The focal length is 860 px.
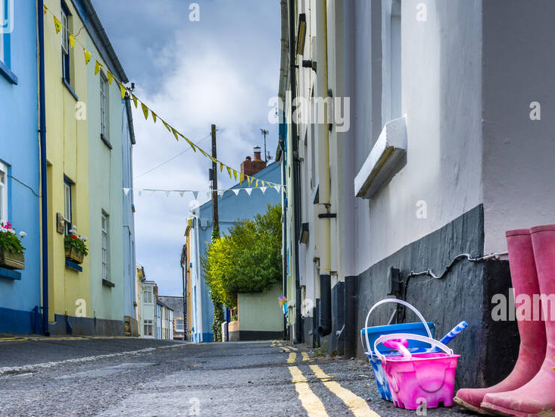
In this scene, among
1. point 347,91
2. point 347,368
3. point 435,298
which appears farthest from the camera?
point 347,91

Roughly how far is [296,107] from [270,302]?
677 inches

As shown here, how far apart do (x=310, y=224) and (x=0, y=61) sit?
222 inches

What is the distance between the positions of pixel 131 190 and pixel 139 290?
21.2 m

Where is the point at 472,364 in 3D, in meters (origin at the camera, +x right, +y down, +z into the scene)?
(0.77, 0.61, 3.41)

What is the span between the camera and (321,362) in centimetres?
735

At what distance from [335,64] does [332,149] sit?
3.43 ft

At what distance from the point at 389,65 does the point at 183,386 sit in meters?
2.69

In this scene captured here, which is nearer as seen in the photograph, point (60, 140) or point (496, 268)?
point (496, 268)

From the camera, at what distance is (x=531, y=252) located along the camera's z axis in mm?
3052

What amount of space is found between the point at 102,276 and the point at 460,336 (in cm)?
1604

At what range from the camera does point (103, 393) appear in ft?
15.3

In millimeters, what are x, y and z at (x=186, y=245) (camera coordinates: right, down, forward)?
(-6295, 2522, 60201)

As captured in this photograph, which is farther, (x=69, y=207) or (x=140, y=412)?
(x=69, y=207)

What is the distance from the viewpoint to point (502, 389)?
9.86ft

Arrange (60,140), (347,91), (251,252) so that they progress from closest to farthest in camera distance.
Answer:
1. (347,91)
2. (60,140)
3. (251,252)

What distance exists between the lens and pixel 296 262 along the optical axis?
18.3 metres

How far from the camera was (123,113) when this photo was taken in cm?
2287

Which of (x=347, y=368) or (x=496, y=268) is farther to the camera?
(x=347, y=368)

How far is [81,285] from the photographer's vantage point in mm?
16305

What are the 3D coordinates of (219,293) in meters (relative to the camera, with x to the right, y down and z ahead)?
(-2.26, 3.35, 34.34)

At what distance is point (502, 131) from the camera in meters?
3.29

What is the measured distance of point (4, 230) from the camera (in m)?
11.2
